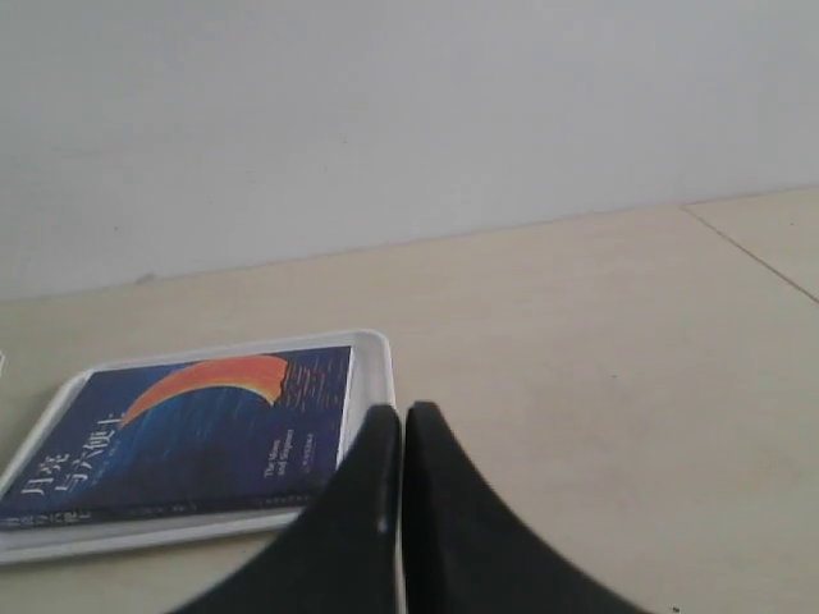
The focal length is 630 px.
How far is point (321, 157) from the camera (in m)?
0.65
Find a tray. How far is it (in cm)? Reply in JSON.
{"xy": [371, 384], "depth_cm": 47.3}
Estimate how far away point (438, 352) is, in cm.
50.5
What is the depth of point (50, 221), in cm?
64.6
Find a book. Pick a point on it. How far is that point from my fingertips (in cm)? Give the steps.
Where the fingertips would meet: at (404, 447), depth ≈ 12.0 cm
Book: at (234, 434), depth ≈ 42.4 cm
Ahead = object depth − fingertip depth = 42.4 − 12.0 = 30.4 cm
Right of the fingertips ≈ -11.5 cm
Down from the fingertips ≈ 7.1 cm
Distance = √(ahead² + right² + down²) = √(30.4² + (-11.5)² + 7.1²) = 33.3 cm
